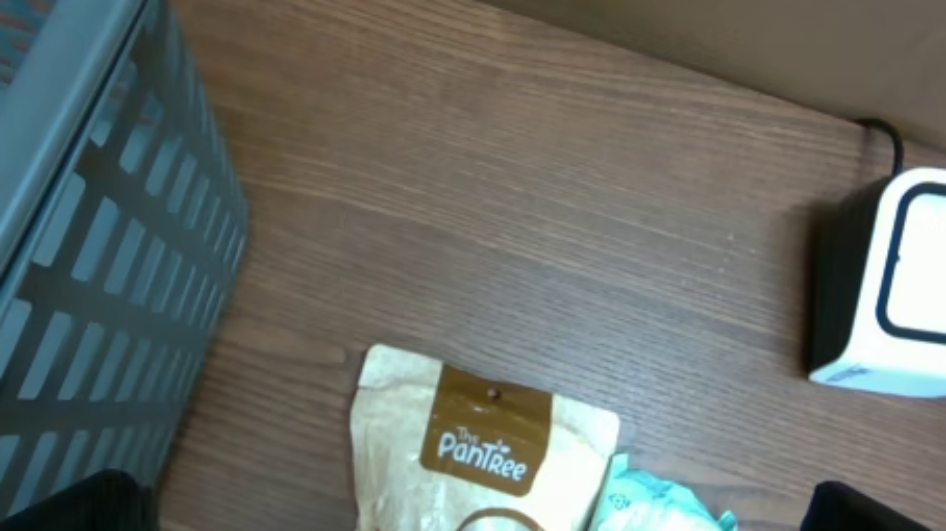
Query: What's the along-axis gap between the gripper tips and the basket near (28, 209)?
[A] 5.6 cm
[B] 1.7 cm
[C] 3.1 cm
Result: [A]
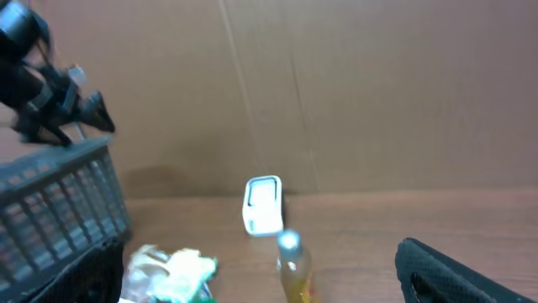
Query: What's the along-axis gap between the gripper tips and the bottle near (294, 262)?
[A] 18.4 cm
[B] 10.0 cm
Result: [A]
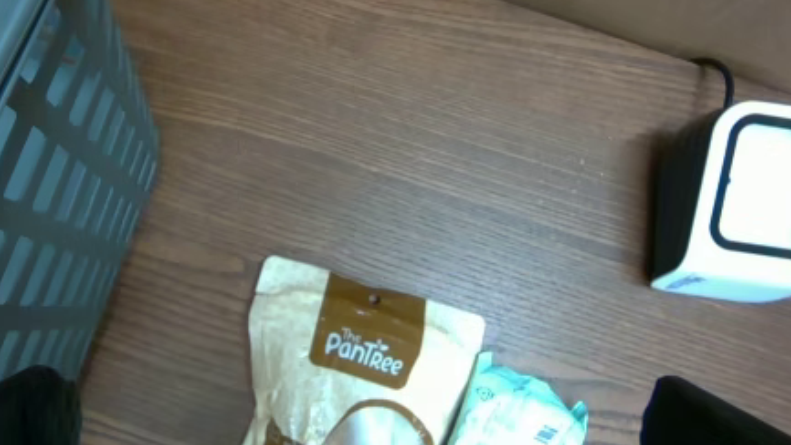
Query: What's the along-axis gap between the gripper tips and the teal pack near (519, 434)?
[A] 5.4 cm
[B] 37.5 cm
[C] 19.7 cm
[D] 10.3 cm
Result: [C]
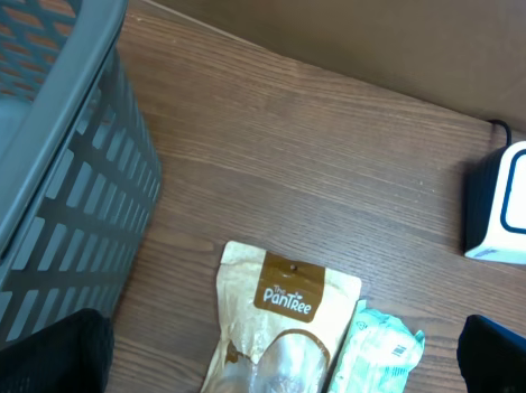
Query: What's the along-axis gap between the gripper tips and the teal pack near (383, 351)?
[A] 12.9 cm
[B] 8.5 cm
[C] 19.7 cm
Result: [C]
